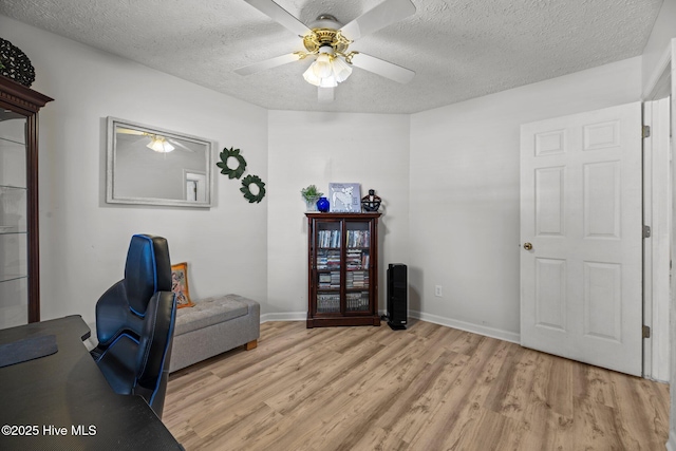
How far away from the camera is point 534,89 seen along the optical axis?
8.77 feet

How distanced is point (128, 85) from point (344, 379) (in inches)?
113

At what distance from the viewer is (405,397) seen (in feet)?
6.19

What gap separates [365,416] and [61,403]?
1515 mm

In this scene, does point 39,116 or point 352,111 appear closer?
point 39,116

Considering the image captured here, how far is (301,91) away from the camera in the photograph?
9.39 feet

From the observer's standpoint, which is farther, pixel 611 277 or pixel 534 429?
pixel 611 277

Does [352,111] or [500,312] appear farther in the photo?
[352,111]

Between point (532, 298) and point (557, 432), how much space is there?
4.05ft

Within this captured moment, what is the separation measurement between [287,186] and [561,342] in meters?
3.04

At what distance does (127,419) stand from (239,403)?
4.74 ft

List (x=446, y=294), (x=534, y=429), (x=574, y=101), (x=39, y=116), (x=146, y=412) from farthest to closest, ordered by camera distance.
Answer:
(x=446, y=294) > (x=574, y=101) > (x=39, y=116) > (x=534, y=429) > (x=146, y=412)

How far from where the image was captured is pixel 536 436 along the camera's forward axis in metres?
1.54

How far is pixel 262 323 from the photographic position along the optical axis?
10.7 ft

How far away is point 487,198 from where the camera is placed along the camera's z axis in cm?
295

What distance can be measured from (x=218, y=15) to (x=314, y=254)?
2.18 m

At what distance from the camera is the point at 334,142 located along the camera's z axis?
341 cm

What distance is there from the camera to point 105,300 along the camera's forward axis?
1185 mm

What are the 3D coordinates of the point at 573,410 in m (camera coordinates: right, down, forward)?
(1.45, 1.14, 1.75)

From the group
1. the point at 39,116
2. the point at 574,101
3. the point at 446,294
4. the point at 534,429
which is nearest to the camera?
the point at 534,429

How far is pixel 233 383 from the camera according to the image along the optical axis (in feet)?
6.68

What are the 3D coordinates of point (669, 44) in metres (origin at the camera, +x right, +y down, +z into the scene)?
(1.93, -1.05, 1.65)

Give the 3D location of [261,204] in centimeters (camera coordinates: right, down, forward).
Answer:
(-89, -25, 330)
